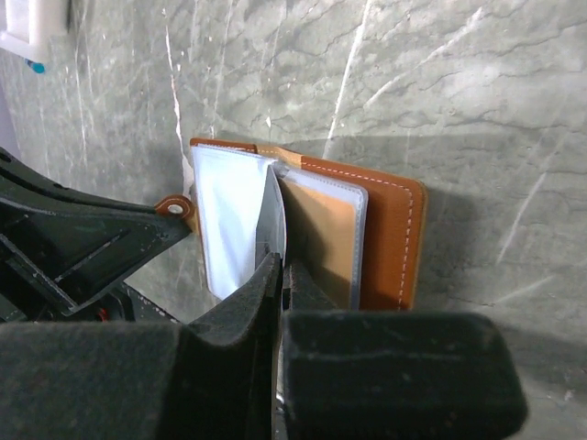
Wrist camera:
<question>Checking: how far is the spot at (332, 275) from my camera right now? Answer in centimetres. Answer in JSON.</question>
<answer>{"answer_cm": 13.4}</answer>
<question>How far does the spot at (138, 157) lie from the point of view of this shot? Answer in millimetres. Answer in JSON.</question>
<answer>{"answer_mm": 278}</answer>
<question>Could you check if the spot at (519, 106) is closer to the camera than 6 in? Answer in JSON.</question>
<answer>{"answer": true}</answer>
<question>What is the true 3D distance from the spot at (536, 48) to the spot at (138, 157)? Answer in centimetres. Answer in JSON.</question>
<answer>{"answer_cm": 26.2}</answer>
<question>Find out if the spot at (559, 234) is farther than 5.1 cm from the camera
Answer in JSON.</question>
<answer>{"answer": true}</answer>
